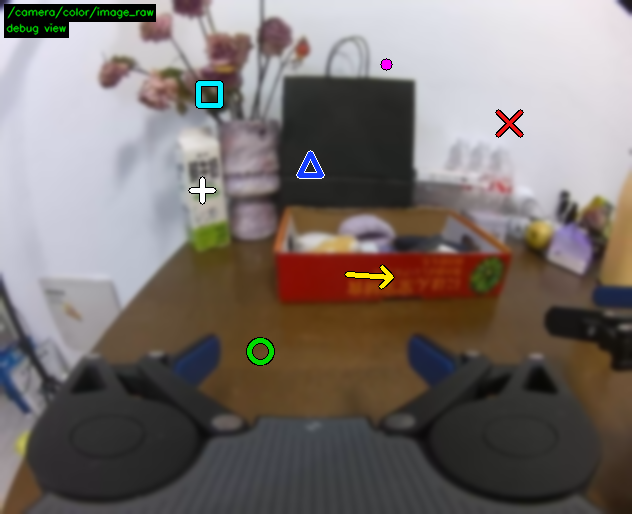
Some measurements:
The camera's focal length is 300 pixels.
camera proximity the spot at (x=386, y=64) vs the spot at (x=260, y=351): the spot at (x=260, y=351)
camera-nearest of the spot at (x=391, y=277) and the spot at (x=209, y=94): the spot at (x=391, y=277)
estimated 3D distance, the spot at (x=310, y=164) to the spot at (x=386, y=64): 31.0 centimeters
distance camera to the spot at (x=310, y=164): 53.5 centimeters
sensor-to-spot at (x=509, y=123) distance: 57.5 centimeters
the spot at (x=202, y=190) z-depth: 50.2 centimeters
